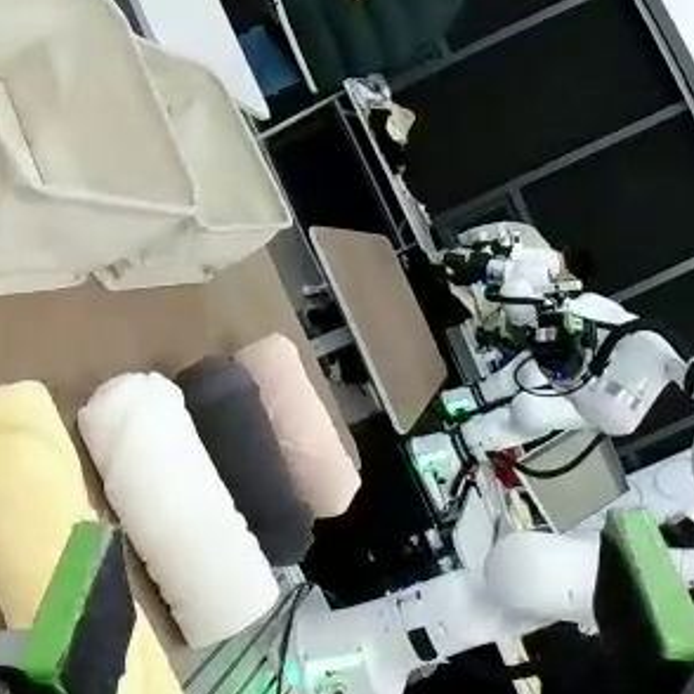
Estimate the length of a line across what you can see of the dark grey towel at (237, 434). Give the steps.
Physical size: about 20.3 cm
Opposite edges: (206, 360), (292, 562)
Apparent size = sqrt((292 - 206)^2 + (562 - 360)^2) = 220 px
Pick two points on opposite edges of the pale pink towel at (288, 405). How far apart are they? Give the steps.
Physical size: about 21.0 cm
Opposite edges: (258, 343), (341, 510)
Apparent size = sqrt((341 - 258)^2 + (510 - 343)^2) = 186 px
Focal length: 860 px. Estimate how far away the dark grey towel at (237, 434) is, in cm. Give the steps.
Distance from the camera = focal length * physical size / apparent size = 860 * 20.3 / 220 = 79.4 cm
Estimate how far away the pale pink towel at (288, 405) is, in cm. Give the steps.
Distance from the camera = focal length * physical size / apparent size = 860 * 21.0 / 186 = 97.1 cm
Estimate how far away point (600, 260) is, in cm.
423.5
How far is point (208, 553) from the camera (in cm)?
60.2
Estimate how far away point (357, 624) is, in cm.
109.2
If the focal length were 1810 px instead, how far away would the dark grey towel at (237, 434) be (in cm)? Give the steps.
Distance from the camera = focal length * physical size / apparent size = 1810 * 20.3 / 220 = 167.0 cm
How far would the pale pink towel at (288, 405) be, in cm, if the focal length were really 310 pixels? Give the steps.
Distance from the camera = focal length * physical size / apparent size = 310 * 21.0 / 186 = 35.0 cm
